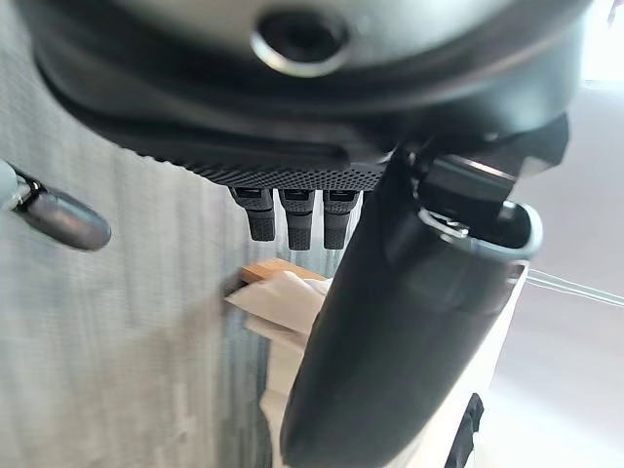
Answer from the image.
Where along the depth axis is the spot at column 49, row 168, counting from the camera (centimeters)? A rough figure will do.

48 cm

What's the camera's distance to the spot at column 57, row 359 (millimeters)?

557 mm

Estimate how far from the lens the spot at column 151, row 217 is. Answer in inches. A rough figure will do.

25 in

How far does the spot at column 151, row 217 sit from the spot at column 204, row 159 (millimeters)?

663 mm

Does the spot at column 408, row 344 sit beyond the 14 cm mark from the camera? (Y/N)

N

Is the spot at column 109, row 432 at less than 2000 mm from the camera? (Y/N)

Y

